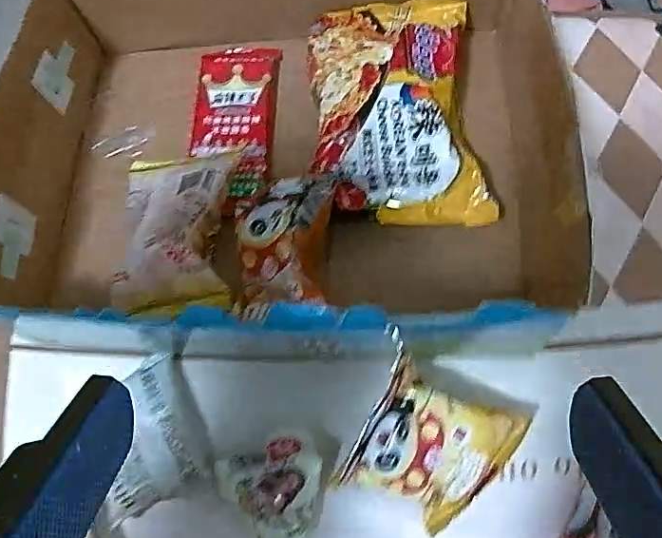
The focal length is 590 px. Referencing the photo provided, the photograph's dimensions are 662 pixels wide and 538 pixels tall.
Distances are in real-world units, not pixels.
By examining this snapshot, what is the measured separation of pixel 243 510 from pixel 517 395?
194 millimetres

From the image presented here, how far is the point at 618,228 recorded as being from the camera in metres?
0.385

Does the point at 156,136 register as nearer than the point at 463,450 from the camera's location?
No

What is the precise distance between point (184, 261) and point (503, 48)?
0.956ft

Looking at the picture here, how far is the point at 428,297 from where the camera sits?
0.388 m

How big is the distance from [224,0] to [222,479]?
357mm

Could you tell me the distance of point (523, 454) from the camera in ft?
1.171

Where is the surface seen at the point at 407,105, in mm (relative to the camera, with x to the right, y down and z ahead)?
(51, -108, 378)

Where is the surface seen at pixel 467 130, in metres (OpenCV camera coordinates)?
(0.101, -0.102, 0.418)

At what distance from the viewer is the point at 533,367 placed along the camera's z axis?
370mm

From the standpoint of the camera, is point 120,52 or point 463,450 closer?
point 463,450

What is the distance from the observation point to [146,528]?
0.374 metres

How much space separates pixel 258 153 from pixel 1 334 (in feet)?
0.834

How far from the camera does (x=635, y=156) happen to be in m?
0.398

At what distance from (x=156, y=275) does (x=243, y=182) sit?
94 mm

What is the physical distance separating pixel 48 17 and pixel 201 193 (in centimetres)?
19.6

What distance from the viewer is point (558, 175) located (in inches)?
12.07

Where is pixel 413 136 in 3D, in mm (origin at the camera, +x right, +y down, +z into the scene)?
(54, -86, 376)

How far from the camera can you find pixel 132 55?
0.487m

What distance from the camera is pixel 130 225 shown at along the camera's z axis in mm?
438
